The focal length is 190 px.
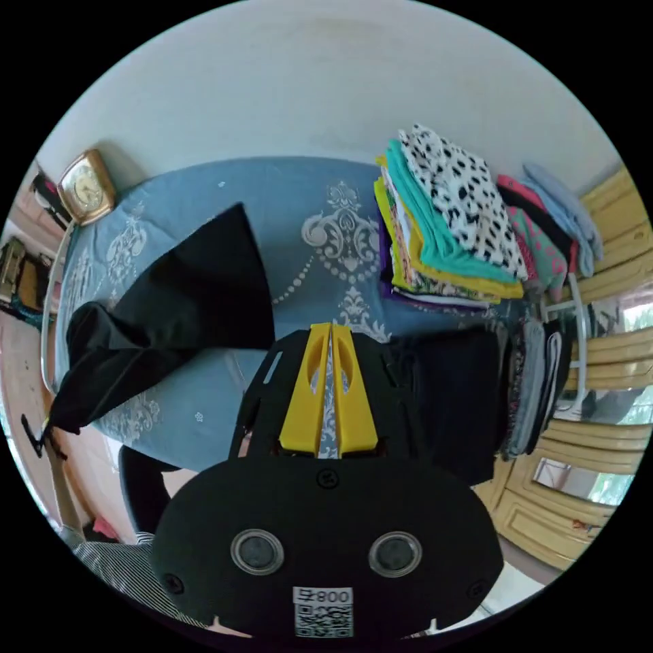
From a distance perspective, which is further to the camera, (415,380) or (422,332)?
(422,332)

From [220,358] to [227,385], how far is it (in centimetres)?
7.8

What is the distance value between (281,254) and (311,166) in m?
0.432

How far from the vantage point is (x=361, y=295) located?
0.560m

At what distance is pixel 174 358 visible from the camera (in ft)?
1.504

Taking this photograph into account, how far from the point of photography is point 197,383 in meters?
0.474

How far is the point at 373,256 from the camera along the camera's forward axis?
1.906ft

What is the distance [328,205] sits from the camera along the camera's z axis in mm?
582

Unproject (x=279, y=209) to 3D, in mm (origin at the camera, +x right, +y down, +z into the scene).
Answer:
(-167, -415, 558)

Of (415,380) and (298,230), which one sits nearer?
(415,380)

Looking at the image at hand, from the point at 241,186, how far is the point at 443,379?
0.867 metres

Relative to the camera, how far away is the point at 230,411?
0.476 metres

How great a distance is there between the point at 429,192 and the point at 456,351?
31.8 centimetres

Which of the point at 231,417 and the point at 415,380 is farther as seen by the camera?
the point at 231,417

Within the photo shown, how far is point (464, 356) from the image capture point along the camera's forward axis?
1.144ft

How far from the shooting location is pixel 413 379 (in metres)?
0.325

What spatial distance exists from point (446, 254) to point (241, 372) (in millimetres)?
560

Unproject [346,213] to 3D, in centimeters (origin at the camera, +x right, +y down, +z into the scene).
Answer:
(6.3, -41.0, 58.7)

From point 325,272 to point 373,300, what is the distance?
166 millimetres

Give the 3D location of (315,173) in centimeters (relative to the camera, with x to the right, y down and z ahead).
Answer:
(-5.1, -60.9, 59.0)

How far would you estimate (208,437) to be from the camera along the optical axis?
0.454 m
